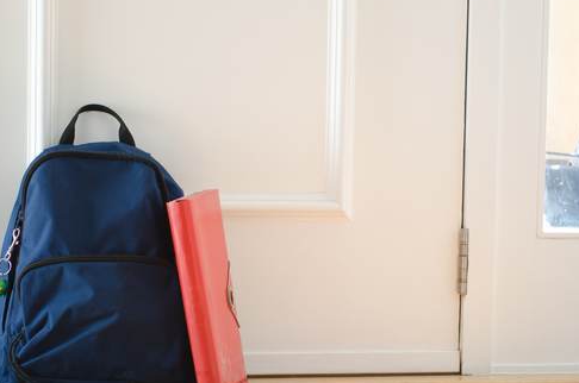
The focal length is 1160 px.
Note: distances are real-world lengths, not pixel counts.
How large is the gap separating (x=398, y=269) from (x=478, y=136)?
292 mm

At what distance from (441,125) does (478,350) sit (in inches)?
16.9

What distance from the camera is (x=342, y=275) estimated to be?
7.05 feet

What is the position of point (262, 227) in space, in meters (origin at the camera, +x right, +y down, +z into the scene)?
(-0.05, 0.07, 2.11)

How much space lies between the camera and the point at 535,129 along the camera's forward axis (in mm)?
2240

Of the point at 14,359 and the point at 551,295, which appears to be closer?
the point at 14,359

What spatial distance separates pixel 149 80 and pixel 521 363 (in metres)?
0.89

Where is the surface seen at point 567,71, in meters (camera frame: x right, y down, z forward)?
(0.53, -0.23, 2.26)

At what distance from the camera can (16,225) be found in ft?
6.21

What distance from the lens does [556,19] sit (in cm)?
225

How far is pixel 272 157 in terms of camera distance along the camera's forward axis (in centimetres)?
212

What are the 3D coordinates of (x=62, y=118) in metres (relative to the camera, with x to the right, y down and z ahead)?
(-0.40, -0.13, 2.02)

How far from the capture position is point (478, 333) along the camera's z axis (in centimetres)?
221

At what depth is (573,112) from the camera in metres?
2.27

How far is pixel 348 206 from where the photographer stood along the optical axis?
7.04 feet

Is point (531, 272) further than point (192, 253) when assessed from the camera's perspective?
Yes

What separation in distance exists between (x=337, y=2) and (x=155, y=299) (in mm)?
656

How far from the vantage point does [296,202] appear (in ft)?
6.93

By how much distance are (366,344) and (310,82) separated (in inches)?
19.5

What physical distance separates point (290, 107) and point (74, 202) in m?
0.47
